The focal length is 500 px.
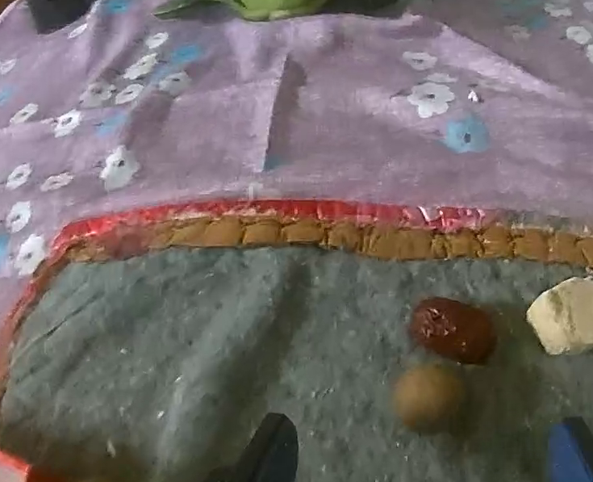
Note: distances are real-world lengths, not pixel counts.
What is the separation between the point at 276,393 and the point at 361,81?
17.4cm

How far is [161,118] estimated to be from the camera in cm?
26.5

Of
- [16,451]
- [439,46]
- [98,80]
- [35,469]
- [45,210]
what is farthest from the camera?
[98,80]

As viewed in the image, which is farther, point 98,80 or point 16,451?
point 98,80

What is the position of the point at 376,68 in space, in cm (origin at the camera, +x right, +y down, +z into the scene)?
(4.0, -9.7, 26.4)

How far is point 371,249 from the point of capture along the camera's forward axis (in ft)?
0.59

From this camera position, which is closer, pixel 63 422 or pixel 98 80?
pixel 63 422

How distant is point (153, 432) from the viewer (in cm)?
15.2

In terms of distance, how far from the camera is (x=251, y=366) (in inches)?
6.28

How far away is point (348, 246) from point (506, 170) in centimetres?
7.9

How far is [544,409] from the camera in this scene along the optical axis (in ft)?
0.45

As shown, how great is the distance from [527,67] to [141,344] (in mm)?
256

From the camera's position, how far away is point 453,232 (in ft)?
0.59

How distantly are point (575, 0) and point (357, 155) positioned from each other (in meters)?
0.28

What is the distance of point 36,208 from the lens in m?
0.24

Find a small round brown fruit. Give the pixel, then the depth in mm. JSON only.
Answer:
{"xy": [429, 398], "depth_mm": 129}

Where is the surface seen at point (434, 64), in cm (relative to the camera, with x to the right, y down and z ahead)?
(7.2, -10.0, 26.0)

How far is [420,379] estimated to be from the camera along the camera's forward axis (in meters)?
0.13
